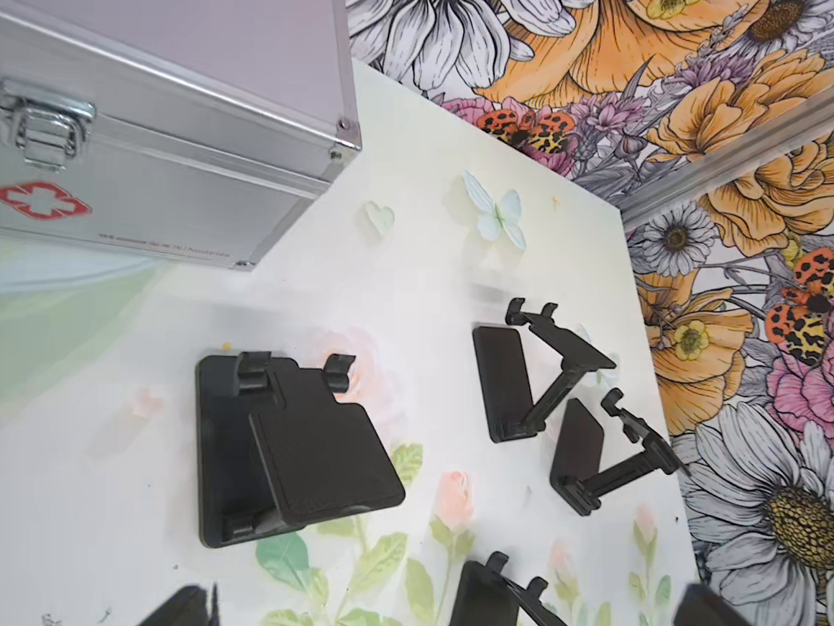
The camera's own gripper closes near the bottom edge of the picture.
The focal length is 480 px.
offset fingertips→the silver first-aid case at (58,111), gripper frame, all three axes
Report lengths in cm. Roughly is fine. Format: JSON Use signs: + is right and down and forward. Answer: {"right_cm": -16, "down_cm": -8, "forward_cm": 15}
